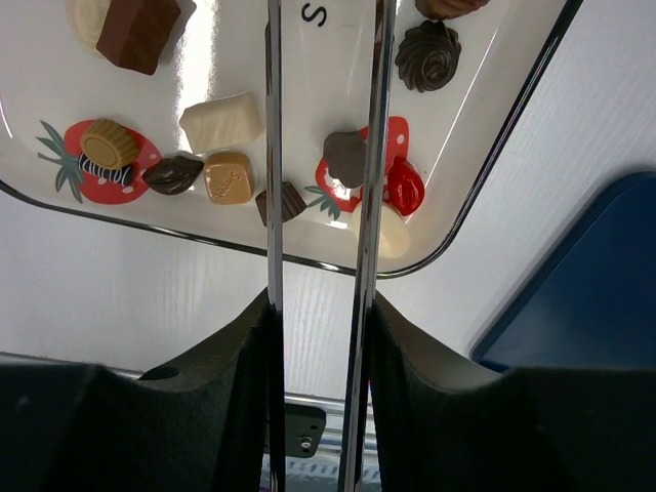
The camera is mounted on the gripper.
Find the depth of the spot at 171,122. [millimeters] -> 204 millimeters from the camera.
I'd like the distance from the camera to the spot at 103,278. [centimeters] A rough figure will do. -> It's about 27 centimeters away.
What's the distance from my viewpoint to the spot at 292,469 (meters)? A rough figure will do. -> It's about 0.41 meters away.
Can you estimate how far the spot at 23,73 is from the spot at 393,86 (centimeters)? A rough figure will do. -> I get 18 centimeters.
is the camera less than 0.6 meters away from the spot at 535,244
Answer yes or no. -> yes
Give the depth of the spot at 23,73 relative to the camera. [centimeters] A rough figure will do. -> 19 centimeters.
